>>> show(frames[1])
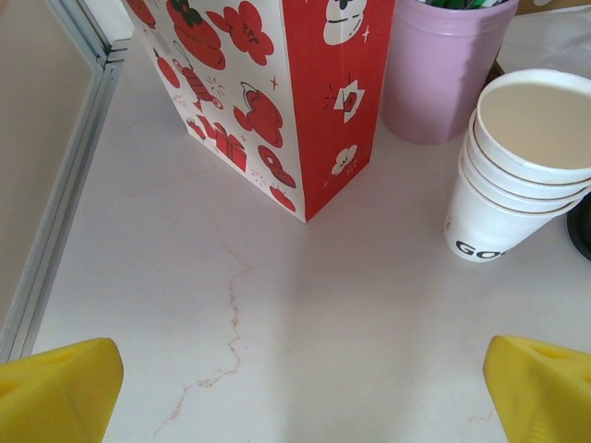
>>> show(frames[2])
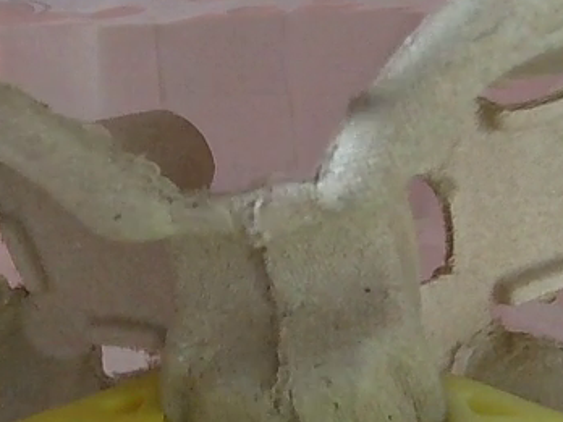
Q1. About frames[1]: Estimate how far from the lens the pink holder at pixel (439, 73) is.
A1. I'd say 13.4 inches.

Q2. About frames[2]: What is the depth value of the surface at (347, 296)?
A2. The surface at (347, 296) sits about 2.9 inches away.

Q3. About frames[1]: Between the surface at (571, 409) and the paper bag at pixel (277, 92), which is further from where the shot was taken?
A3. The paper bag at pixel (277, 92) is the farther one.

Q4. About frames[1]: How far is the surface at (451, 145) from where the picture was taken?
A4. Close to 16.4 inches.

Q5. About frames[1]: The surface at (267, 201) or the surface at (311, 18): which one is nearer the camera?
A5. That would be the surface at (311, 18).

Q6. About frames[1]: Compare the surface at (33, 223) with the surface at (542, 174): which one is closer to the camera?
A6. I'd say the surface at (542, 174).

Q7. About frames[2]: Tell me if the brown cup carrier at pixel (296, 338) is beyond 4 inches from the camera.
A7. Nope

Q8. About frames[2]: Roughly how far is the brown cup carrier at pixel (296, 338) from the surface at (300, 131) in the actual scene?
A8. Around 10.1 inches, point to point.

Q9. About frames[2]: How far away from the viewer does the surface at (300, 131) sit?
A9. I'd estimate 12.7 inches.

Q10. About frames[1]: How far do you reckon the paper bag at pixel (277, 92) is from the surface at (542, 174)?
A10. roughly 6.8 inches

